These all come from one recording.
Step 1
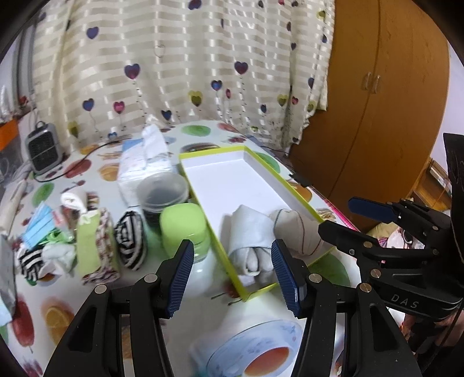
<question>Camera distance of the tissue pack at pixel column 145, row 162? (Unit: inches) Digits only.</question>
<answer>9</answer>
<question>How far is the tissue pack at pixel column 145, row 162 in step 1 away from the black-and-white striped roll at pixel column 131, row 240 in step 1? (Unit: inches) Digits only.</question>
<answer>4</answer>
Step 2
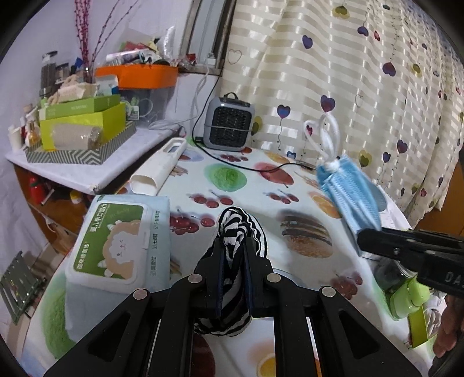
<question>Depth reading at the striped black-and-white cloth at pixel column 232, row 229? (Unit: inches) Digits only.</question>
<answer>5</answer>
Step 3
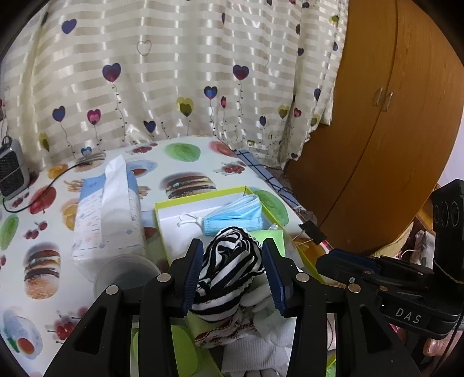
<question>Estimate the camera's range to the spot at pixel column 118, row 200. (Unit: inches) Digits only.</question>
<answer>6</answer>
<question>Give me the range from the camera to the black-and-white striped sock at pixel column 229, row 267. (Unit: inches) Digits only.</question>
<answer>5</answer>
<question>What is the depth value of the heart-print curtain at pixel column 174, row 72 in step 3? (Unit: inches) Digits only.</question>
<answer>17</answer>
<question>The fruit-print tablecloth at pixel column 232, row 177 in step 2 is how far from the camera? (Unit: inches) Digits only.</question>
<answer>14</answer>
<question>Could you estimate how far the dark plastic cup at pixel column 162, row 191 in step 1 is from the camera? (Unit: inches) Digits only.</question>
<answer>8</answer>
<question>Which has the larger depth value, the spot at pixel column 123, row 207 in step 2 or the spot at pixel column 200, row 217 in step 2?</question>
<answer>spot at pixel column 200, row 217 in step 2</answer>
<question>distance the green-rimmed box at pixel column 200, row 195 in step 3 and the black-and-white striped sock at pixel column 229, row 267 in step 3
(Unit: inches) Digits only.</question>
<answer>6</answer>
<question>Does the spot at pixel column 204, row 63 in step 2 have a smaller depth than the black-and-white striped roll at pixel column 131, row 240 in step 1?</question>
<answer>No</answer>
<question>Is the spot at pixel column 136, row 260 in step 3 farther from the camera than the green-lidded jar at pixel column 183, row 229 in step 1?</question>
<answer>No</answer>
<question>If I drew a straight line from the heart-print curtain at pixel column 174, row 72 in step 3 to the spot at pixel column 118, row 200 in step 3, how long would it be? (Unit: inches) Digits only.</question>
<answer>19</answer>
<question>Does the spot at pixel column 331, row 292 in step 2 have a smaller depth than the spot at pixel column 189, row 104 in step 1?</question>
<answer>Yes</answer>
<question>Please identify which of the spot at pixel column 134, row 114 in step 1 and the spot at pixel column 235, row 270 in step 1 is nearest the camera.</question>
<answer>spot at pixel column 235, row 270 in step 1</answer>
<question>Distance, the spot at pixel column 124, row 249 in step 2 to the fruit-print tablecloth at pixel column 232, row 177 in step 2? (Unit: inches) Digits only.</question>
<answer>10</answer>
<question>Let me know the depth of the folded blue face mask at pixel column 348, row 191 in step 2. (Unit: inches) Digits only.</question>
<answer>4</answer>
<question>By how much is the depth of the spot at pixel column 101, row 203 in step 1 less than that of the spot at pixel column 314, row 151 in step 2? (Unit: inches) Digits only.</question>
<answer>14</answer>
